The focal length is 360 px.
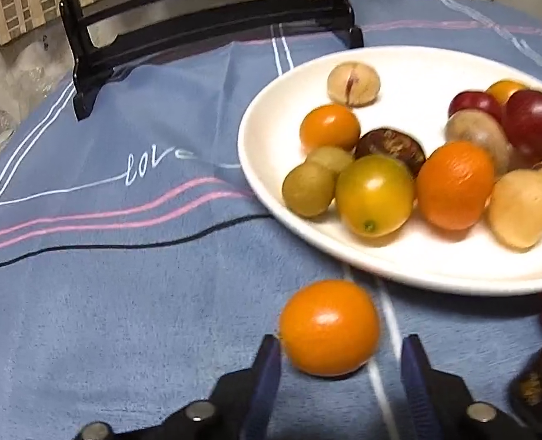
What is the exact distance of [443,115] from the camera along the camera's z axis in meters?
0.246

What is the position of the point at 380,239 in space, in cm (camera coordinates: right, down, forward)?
(5.3, 0.9, 17.2)

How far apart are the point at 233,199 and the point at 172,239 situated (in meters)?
0.043

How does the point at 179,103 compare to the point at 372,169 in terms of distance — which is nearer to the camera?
the point at 372,169

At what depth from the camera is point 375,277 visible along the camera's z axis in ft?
0.513

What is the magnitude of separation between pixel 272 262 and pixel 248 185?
0.197ft

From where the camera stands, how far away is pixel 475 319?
13.7cm

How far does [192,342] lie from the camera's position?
0.156 metres

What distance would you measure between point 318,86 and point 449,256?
0.561 ft

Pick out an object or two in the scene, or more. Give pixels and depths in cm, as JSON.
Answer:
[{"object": "small orange citrus", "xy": [329, 328], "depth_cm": 11.7}]

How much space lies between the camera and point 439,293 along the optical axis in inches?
5.81

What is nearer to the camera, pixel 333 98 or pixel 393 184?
pixel 393 184

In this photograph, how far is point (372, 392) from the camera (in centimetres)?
12.8

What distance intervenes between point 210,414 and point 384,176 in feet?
0.396

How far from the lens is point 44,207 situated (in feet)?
0.817

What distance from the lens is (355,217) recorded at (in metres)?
0.157

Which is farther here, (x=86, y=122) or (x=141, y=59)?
(x=141, y=59)

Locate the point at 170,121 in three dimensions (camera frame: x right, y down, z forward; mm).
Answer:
(-89, -85, 299)
